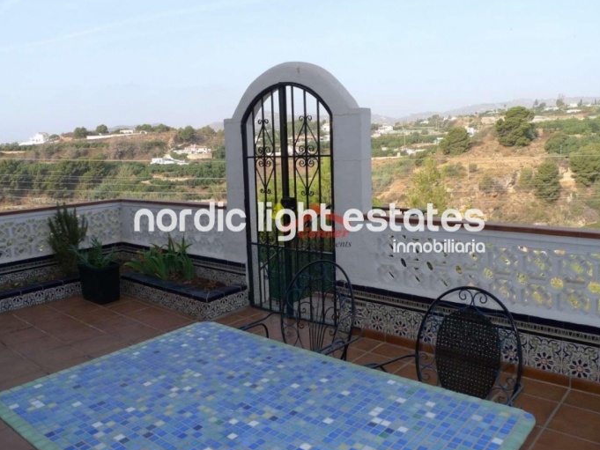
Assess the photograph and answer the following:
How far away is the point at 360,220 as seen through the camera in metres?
4.27

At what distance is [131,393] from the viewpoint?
6.23 feet

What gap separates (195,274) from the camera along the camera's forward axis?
5.68 meters

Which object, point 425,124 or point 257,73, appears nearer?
point 257,73

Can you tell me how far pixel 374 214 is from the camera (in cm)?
424

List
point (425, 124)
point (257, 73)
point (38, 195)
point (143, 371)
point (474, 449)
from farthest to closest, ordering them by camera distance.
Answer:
1. point (425, 124)
2. point (38, 195)
3. point (257, 73)
4. point (143, 371)
5. point (474, 449)

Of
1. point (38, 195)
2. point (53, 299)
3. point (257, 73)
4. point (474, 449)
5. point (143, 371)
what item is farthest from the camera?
point (38, 195)

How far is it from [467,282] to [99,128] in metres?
20.4

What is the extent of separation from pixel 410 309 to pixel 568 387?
4.00 ft

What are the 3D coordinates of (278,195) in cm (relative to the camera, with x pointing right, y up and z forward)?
(-20, 27, 488)

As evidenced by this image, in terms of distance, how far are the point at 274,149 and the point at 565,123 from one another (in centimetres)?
1985

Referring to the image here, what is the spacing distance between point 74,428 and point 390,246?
2.94 meters

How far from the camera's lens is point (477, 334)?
230cm

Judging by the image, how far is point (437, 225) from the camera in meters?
3.87

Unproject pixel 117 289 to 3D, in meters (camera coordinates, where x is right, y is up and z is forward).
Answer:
(-1.95, -0.69, 5.59)

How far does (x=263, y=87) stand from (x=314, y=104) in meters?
0.58

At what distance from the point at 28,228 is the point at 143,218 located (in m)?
1.21

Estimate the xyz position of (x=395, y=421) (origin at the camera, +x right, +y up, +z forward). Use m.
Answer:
(0.30, -0.61, 1.61)

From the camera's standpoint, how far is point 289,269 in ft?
15.9

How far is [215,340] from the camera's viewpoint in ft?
8.00

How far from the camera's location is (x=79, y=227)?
242 inches

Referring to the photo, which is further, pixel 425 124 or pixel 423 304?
pixel 425 124

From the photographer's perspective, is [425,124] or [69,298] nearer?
[69,298]
